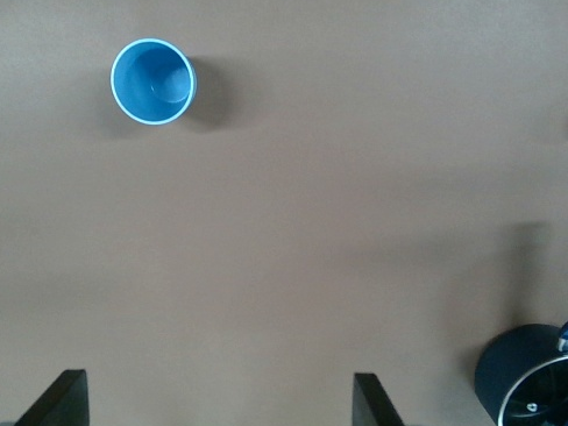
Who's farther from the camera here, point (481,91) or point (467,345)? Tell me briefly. Looking at point (481,91) and point (467,345), the one further back is point (467,345).
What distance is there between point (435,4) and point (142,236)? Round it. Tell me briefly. The 3D distance between point (435,4) and point (142,236) comes to 0.45 metres.
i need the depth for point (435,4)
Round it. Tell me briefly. Along the camera's viewing axis, point (435,4) is 0.52 metres out.
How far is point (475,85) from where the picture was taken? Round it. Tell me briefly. Along the camera's viewing axis, point (475,85) is 0.55 metres out.
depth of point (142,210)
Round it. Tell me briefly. The z-distance from the camera to point (142,210) is 0.56 metres.
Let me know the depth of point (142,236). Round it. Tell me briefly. The camera sees point (142,236) at a depth of 0.57 metres.
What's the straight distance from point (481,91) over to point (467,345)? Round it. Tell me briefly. The vector from point (481,91) to point (467,345) has a length of 0.34 metres.
